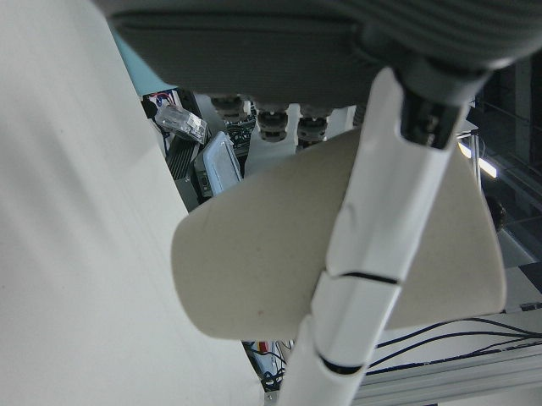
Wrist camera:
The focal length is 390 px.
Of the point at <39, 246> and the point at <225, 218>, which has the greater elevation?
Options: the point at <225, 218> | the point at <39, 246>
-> the point at <225, 218>
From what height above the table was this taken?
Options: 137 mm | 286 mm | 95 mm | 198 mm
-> 198 mm
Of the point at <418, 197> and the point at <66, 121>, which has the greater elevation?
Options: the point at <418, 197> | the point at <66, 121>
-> the point at <418, 197>
